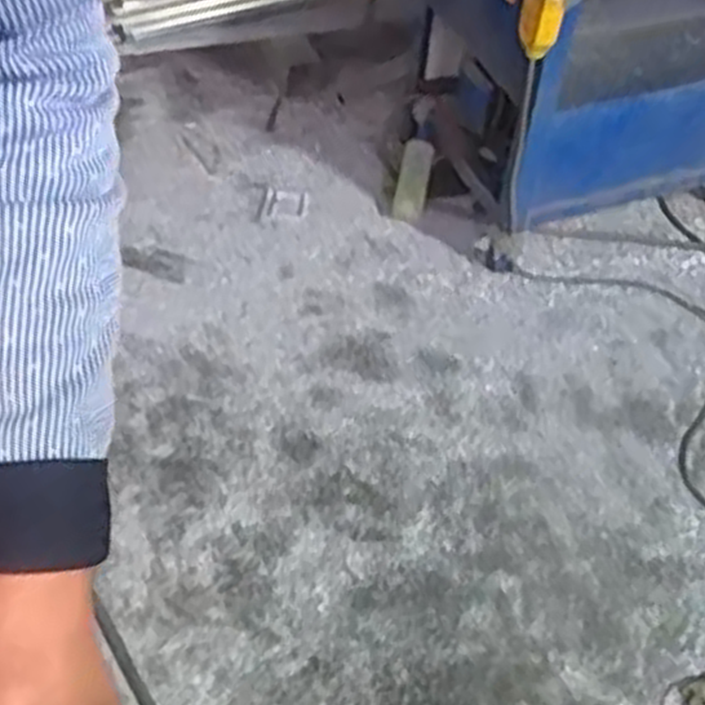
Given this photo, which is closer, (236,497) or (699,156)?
(236,497)

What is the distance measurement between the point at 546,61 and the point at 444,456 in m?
0.566

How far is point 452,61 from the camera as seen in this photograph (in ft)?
5.283

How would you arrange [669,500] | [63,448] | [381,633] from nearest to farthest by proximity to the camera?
[63,448] < [381,633] < [669,500]

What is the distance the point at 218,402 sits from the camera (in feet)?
4.749

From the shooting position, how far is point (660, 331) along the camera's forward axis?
1.601 meters

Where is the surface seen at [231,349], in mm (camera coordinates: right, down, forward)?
(-184, -5, 1508)

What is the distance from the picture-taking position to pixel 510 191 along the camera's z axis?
60.60 inches

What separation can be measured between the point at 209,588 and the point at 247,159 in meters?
0.845

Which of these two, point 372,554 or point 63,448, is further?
point 372,554

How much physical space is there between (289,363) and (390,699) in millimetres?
531

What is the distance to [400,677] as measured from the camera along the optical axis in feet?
3.986

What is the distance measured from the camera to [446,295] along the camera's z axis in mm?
1624

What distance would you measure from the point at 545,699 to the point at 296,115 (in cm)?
115.2

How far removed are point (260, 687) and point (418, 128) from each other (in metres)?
1.009

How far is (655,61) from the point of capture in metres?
1.487

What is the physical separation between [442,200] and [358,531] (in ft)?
2.250

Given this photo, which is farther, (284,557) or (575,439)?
(575,439)

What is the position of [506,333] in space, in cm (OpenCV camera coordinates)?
(24.8, -3.0, 158.7)

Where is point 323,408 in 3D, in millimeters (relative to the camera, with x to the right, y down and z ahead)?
(-43, 83, 1465)

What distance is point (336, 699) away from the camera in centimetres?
119.5

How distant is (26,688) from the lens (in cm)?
35.5

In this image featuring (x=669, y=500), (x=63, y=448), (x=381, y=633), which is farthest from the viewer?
(x=669, y=500)
